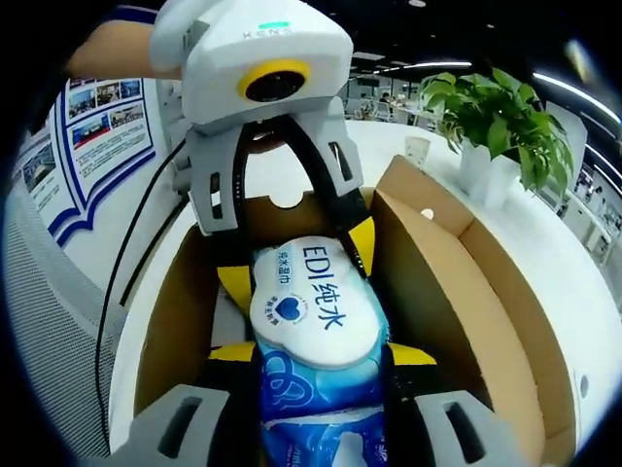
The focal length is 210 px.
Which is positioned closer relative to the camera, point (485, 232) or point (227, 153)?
point (227, 153)

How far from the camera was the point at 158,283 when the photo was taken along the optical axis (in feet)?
0.663

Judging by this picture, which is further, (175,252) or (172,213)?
(172,213)

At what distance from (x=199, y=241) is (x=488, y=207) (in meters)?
0.516

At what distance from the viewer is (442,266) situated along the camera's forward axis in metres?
0.115

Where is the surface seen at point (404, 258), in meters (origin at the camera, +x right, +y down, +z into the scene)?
(0.054, 0.005, 0.127)

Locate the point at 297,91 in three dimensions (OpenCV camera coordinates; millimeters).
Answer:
(-10, -68, 69)

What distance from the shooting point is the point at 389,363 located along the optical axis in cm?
8.6

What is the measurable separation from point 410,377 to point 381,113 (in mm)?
5968

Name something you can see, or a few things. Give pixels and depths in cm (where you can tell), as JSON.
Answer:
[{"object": "black cable", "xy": [134, 273]}, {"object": "box lid", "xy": [485, 292]}, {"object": "potted plant", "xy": [496, 116]}, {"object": "small white cup", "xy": [418, 149], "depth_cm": 43.0}, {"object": "pack", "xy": [311, 311], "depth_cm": 11.1}]

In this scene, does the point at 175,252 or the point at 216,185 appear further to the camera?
the point at 175,252

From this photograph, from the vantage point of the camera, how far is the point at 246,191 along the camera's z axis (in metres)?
0.372

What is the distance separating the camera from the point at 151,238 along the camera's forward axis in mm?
1358

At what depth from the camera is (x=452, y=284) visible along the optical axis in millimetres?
102

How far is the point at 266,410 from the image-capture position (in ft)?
0.267

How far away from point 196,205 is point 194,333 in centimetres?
8.7

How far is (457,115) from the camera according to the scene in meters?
0.286

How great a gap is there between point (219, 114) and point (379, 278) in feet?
0.505
